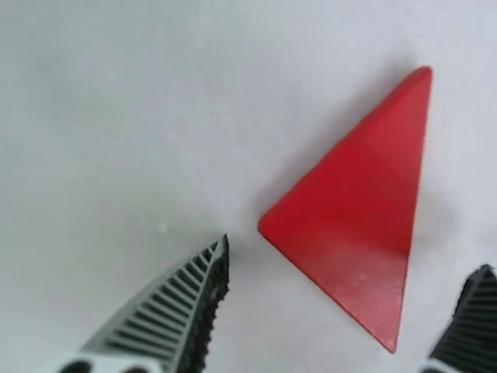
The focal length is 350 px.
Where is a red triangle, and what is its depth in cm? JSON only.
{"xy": [357, 210], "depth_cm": 11.7}
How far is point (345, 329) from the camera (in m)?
0.139
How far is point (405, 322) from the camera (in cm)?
13.7
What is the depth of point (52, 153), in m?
0.117
